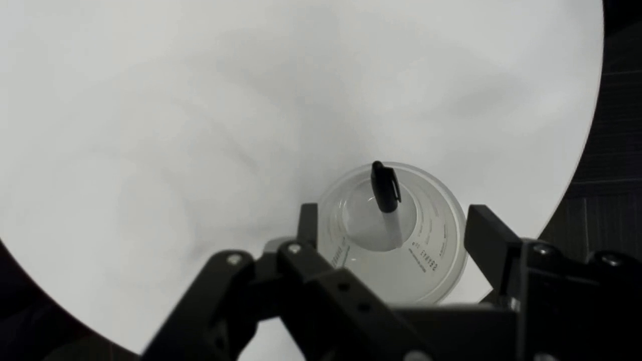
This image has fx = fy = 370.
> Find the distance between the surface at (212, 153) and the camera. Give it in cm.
roughly 33.4 cm
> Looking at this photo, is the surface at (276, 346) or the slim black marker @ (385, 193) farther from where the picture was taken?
the surface at (276, 346)
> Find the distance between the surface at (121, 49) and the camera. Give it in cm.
roughly 33.3 cm
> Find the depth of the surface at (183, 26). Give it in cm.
roughly 32.7 cm
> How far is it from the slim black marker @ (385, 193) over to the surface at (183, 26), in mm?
roughly 242 mm
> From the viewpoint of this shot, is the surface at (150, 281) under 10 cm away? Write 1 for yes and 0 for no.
0
